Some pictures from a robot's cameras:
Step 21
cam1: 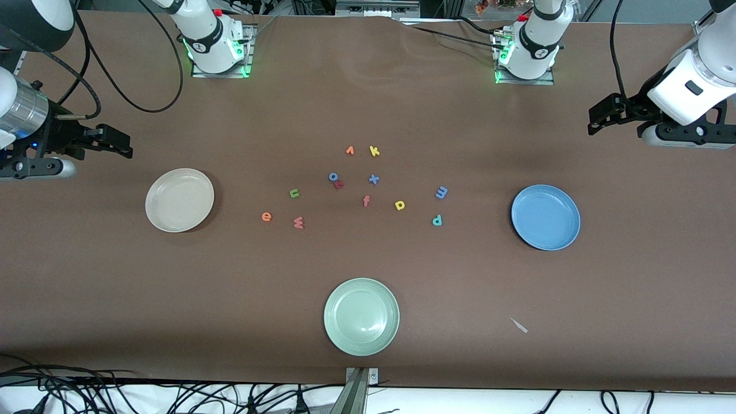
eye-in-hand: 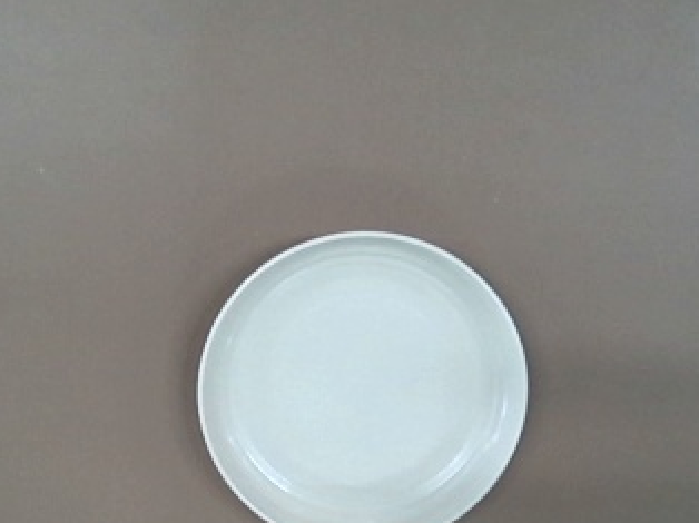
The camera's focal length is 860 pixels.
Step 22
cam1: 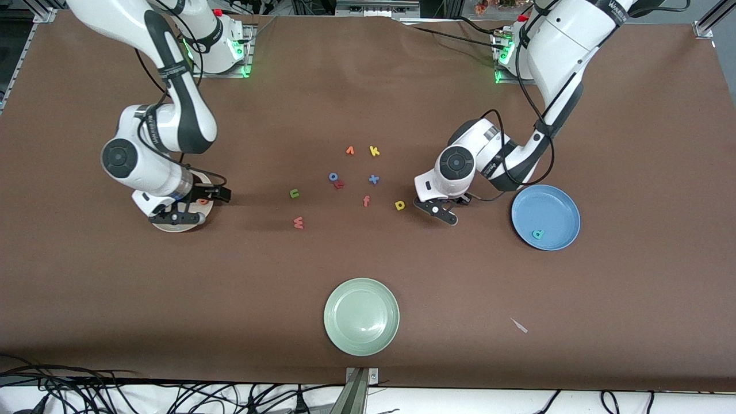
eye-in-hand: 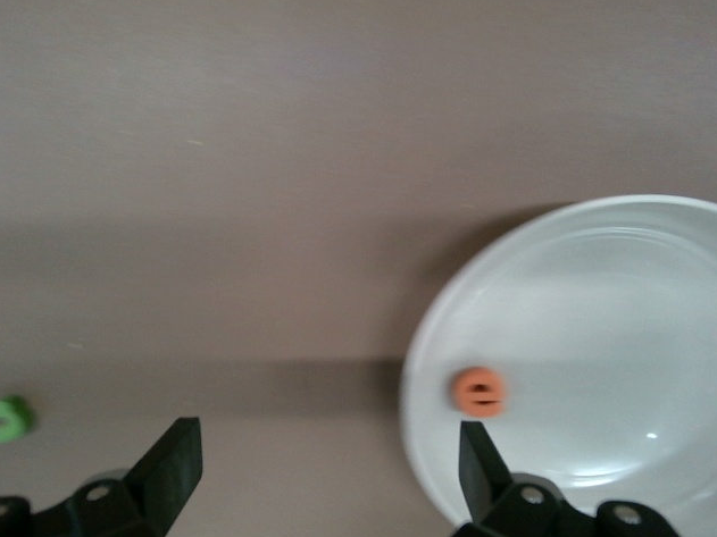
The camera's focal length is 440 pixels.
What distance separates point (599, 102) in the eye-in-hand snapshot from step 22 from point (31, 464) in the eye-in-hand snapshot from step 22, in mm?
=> 368
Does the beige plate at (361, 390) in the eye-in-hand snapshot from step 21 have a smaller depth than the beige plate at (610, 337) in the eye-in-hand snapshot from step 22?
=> No
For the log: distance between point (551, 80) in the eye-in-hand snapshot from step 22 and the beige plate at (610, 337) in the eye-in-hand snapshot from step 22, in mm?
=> 128
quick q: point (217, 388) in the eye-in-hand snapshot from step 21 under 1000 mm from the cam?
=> Yes
